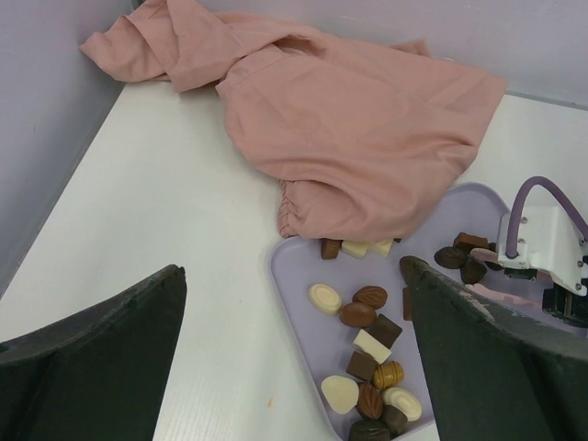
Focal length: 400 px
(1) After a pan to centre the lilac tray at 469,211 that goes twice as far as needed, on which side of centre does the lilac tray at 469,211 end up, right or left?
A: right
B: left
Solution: B
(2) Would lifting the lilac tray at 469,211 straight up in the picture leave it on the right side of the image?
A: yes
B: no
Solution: A
